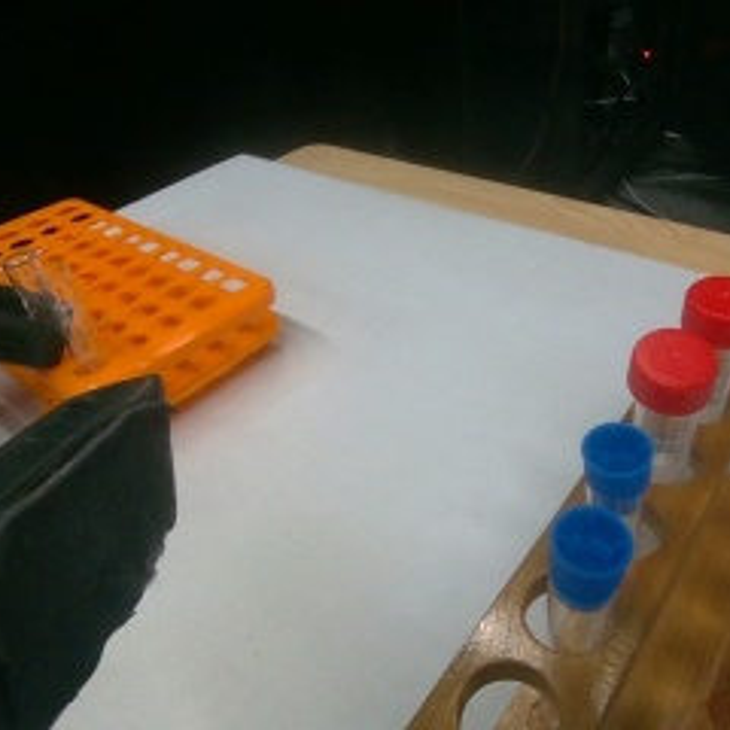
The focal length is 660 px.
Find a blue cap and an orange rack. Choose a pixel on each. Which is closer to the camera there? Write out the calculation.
Blue cap: at (594, 549), depth ≈ 13.2 cm
Orange rack: at (177, 305), depth ≈ 37.0 cm
Comparison: 13.2 < 37.0
Closer to the camera: blue cap
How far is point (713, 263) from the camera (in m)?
0.473
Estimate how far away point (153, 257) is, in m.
0.421
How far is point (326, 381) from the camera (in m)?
0.378
